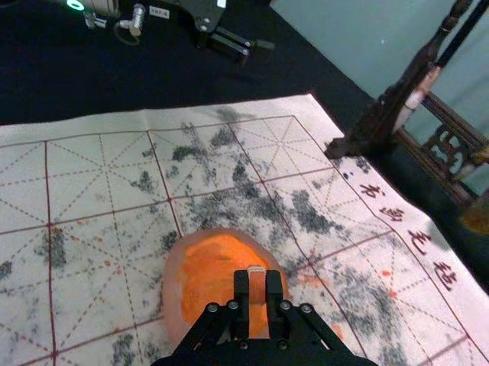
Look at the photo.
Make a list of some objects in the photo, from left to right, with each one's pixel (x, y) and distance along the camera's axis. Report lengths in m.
1. white calligraphy practice cloth: [93, 209], 0.259 m
2. orange paint dish: [201, 267], 0.229 m

